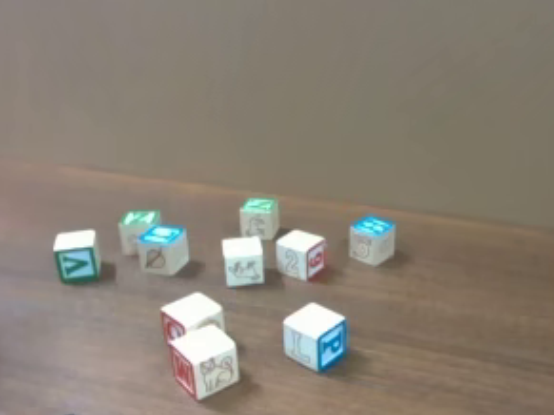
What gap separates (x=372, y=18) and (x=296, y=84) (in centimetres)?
10.6

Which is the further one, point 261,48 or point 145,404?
point 261,48

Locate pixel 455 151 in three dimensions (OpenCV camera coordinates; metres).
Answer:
(0.179, -0.056, 0.599)

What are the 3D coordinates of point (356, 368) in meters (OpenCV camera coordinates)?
(0.054, 0.107, 0.406)

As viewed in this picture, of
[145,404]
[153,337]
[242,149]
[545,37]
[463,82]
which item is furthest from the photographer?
[242,149]

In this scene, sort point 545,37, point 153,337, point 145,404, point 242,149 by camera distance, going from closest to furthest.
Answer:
point 145,404, point 153,337, point 545,37, point 242,149

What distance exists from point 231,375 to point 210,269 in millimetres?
158

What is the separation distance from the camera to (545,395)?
14.45 inches

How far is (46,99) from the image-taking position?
0.777 meters

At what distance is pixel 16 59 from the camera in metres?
0.772

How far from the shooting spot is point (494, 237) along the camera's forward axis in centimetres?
57.4

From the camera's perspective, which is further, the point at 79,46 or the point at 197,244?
the point at 79,46

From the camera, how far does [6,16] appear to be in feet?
2.471

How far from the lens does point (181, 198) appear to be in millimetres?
693

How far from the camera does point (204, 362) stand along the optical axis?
38.0 cm

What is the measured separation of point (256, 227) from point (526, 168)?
0.877 feet

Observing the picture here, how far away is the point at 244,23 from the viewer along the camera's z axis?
0.640m

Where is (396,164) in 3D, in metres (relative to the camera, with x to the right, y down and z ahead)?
(0.125, -0.044, 0.630)

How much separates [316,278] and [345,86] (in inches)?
8.34

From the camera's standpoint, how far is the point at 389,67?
595 millimetres

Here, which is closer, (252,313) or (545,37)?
(252,313)

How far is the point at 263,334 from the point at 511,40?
0.341 meters

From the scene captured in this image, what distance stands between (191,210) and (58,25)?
10.25 inches
